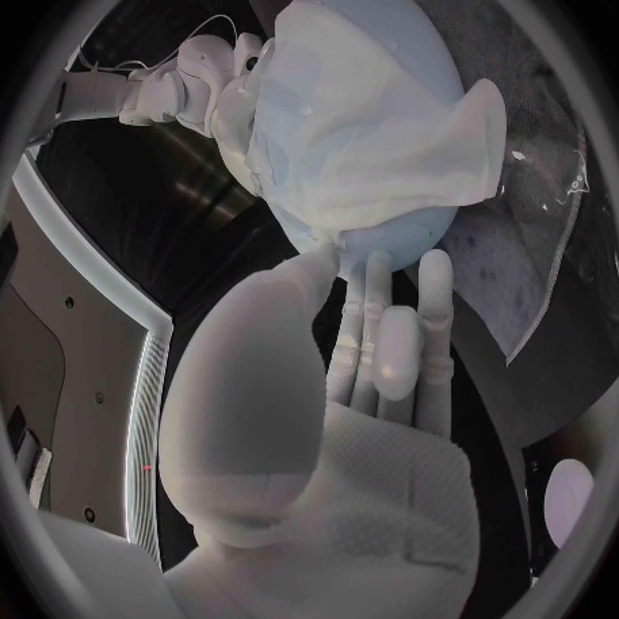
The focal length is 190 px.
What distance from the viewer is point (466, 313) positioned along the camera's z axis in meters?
0.188

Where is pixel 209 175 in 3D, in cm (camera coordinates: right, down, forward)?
(-61.5, -66.5, 92.3)

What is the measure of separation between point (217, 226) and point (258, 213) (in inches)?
11.56

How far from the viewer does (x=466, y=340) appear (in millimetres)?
206

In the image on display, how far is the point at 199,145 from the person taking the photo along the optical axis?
803mm

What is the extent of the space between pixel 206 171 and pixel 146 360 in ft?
3.882

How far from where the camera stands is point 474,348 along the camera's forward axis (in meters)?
0.191

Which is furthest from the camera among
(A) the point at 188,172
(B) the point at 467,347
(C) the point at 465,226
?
(A) the point at 188,172

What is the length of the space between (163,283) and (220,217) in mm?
705

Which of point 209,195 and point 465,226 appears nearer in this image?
point 465,226

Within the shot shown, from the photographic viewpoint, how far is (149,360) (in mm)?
1086

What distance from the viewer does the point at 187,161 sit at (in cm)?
83.2

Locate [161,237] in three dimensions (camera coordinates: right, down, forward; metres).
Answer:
(-1.060, -0.422, 1.034)

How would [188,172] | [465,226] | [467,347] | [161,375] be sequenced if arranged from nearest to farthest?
[465,226], [467,347], [188,172], [161,375]

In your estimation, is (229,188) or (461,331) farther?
(229,188)

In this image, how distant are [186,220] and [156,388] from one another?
102.5 centimetres

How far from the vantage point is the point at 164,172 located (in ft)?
2.665

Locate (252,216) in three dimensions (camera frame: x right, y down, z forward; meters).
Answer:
(-0.383, -0.507, 1.148)

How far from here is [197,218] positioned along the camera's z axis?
1.051 m

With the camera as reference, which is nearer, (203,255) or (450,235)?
(450,235)

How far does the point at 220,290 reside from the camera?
118.7cm

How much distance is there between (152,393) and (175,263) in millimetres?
816

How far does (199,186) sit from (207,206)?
0.123m
